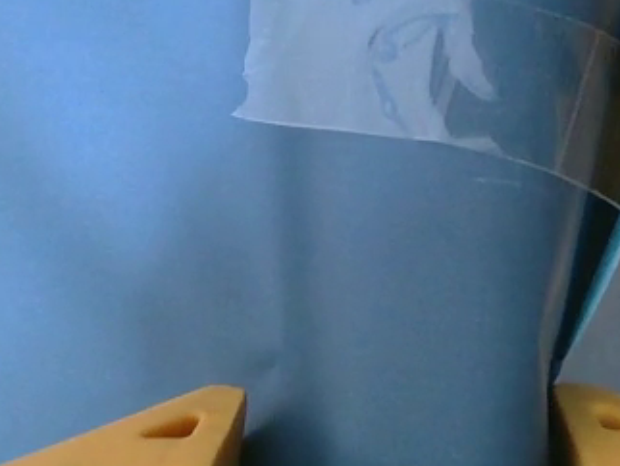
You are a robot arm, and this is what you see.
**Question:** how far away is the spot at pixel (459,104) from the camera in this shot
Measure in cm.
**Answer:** The camera is 8.1 centimeters from the spot at pixel (459,104).

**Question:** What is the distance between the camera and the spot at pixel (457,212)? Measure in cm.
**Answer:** Estimated at 7.8 centimeters.

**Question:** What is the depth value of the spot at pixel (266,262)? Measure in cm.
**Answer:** Estimated at 9.6 centimeters.

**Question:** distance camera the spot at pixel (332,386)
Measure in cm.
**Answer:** I'd say 8.3 centimeters.

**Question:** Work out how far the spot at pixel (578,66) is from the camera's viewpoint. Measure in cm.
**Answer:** The camera is 8.1 centimeters from the spot at pixel (578,66).

